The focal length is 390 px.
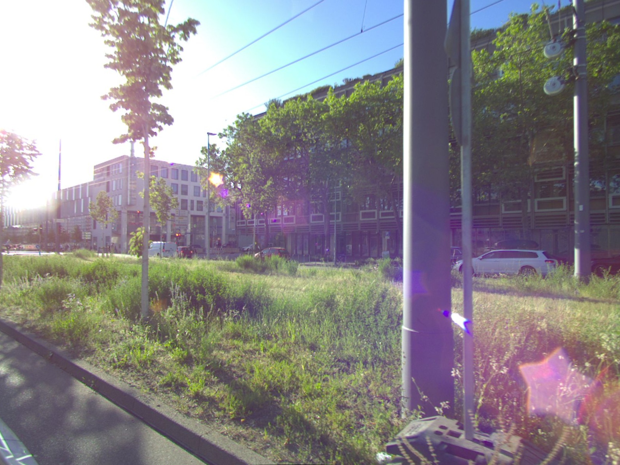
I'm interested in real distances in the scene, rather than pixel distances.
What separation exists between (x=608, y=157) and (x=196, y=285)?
34539mm

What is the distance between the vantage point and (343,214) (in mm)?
48926

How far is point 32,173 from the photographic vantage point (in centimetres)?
1336

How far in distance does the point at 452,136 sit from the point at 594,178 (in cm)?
3629

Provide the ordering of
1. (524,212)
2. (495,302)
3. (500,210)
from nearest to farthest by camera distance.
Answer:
(495,302)
(524,212)
(500,210)

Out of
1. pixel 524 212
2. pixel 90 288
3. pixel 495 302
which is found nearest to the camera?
pixel 495 302

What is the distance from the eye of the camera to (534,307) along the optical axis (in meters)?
7.19

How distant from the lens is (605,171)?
27.0 meters

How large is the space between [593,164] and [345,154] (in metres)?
17.7

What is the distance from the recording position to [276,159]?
37.5 m

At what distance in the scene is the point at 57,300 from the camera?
297 inches

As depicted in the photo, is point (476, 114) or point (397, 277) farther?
point (397, 277)

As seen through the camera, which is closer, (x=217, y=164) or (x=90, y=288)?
(x=90, y=288)

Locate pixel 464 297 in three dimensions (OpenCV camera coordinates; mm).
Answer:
(3368, 1387, 8535)

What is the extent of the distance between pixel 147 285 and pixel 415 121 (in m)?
6.08

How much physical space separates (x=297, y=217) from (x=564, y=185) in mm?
30546

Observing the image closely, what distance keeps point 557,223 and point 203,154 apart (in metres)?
37.9

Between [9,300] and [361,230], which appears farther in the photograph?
[361,230]

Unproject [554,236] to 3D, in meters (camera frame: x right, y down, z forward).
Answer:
(20.74, 0.36, 33.42)

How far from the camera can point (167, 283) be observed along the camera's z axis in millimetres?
7642

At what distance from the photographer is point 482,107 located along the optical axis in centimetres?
217

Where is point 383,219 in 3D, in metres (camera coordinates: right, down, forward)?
(8.02, -1.37, 42.61)

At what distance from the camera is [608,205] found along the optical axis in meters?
30.2
